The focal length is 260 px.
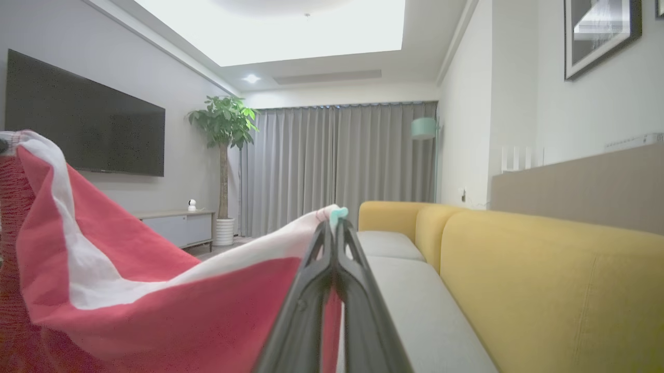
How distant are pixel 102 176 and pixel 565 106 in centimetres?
338.2

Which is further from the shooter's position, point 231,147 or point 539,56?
point 231,147

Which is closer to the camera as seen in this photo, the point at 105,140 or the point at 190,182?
the point at 105,140

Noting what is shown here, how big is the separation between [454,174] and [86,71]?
10.994ft

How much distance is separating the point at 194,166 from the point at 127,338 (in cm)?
358.1

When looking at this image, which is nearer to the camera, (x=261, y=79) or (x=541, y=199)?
(x=541, y=199)

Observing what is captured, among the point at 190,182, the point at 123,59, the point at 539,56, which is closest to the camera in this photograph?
the point at 539,56

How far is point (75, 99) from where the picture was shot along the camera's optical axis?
5.991 ft

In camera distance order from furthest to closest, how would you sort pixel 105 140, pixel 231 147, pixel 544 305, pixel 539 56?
pixel 231 147 > pixel 105 140 > pixel 539 56 > pixel 544 305

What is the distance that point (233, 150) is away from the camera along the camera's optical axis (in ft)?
12.905

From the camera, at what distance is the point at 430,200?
3598mm

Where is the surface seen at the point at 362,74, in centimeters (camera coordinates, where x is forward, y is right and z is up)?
(349.5, 42.1, 183.6)

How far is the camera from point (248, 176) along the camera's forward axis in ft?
13.679

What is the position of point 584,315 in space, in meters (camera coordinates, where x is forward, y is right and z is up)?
(0.423, 0.439, -0.187)

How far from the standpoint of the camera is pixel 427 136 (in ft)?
10.433

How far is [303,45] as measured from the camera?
9.043ft

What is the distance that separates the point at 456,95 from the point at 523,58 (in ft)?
3.237

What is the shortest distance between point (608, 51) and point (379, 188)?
282.5 centimetres

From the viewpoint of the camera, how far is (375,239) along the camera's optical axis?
217.7 cm

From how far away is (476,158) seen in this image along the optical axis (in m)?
1.903

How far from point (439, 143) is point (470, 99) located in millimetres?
1354

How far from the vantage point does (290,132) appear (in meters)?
4.029

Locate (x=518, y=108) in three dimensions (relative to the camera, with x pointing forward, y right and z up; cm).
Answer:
(161.8, 120.5, 64.6)
